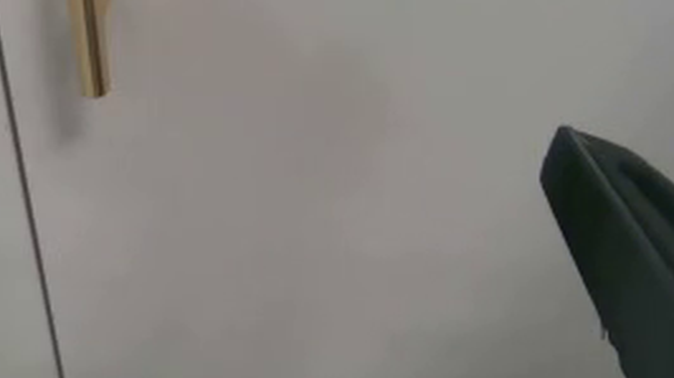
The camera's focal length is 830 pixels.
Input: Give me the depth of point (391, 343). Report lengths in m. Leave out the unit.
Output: 0.409
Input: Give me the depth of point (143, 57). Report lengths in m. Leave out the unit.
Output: 0.276
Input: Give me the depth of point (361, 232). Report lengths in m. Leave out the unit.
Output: 0.350
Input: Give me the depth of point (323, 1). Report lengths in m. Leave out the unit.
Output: 0.269
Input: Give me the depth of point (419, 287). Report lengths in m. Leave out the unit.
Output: 0.379
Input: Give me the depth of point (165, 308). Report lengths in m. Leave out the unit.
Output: 0.378
